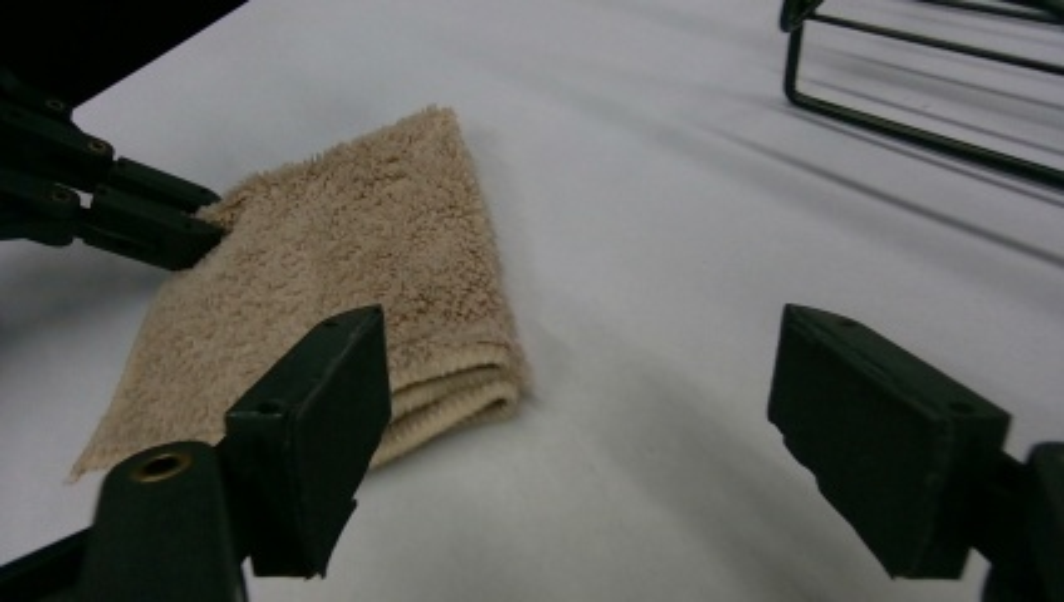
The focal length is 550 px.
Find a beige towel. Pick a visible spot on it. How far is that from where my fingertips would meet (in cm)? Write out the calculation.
Where the fingertips would meet: pixel (574, 332), depth ≈ 11.2 cm
Beige towel: pixel (360, 229), depth ≈ 18.9 cm
Forward = object depth - fingertip depth = 18.9 - 11.2 = 7.7 cm
Right of the fingertips ≈ -6.8 cm
Down from the fingertips ≈ -3.1 cm
Distance = sqrt(forward^2 + right^2 + down^2) = sqrt(7.7^2 + (-6.8)^2 + (-3.1)^2) = 10.7 cm
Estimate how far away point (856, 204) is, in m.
0.164
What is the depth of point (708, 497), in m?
0.130
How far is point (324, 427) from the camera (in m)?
0.070
